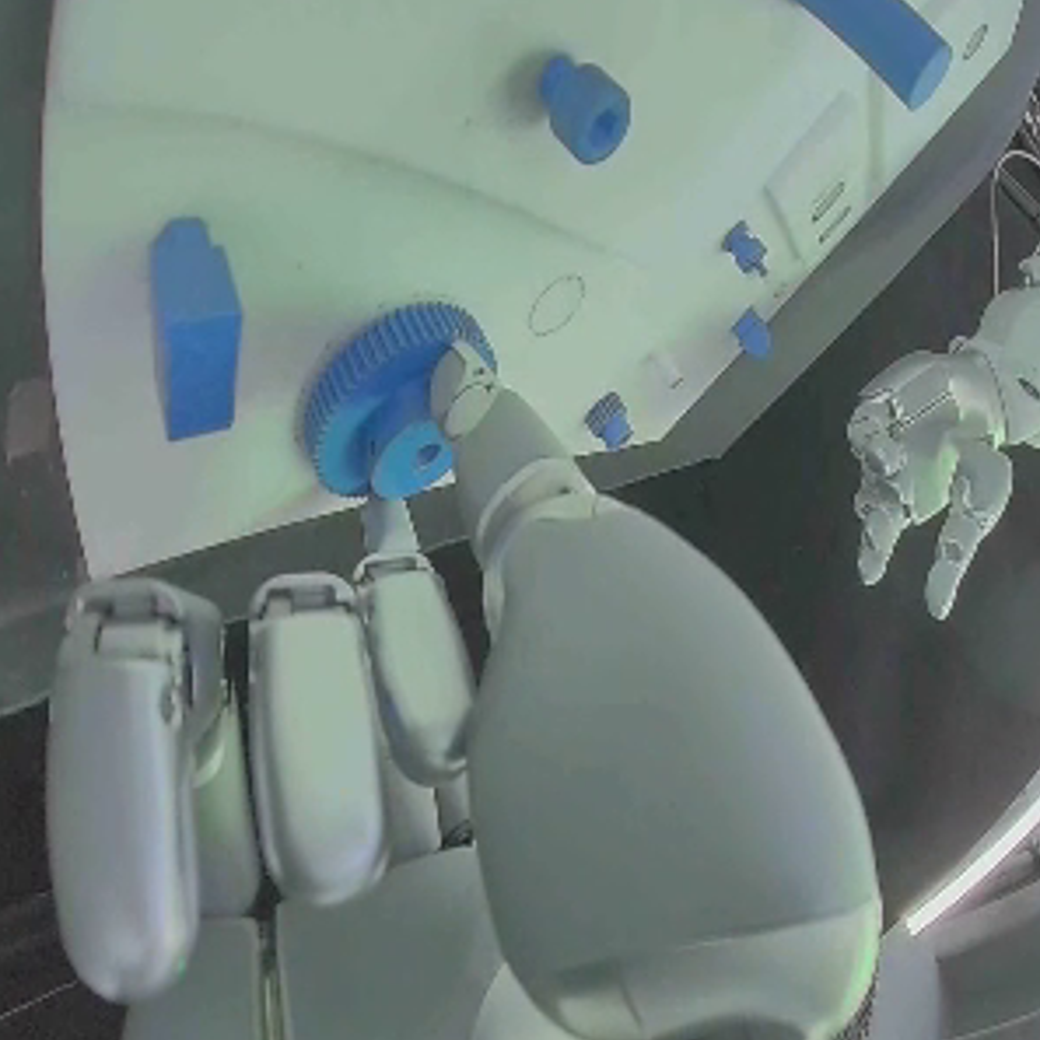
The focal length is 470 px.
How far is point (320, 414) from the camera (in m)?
0.115
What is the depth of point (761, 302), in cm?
28.1
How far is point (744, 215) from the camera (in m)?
0.177
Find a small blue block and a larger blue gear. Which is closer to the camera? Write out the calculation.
Small blue block: pixel (194, 309), depth ≈ 5.5 cm
Larger blue gear: pixel (358, 414), depth ≈ 11.9 cm
Comparison: 5.5 < 11.9
Answer: small blue block
